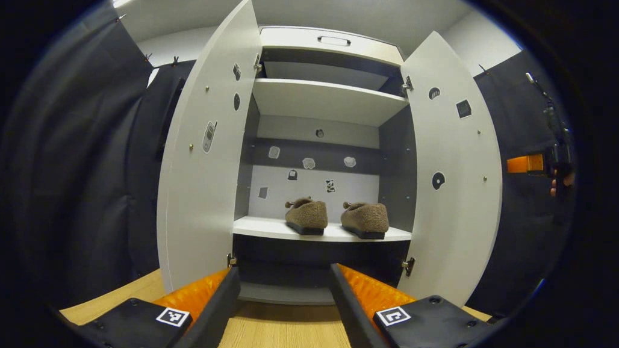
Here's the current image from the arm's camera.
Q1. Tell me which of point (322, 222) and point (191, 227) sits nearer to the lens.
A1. point (191, 227)

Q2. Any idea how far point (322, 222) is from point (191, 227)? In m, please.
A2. 0.286m

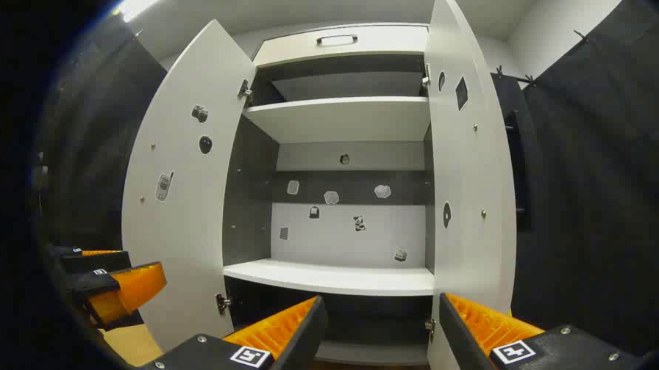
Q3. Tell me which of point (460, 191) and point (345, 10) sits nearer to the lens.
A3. point (460, 191)

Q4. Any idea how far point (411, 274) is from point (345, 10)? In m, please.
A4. 2.012m

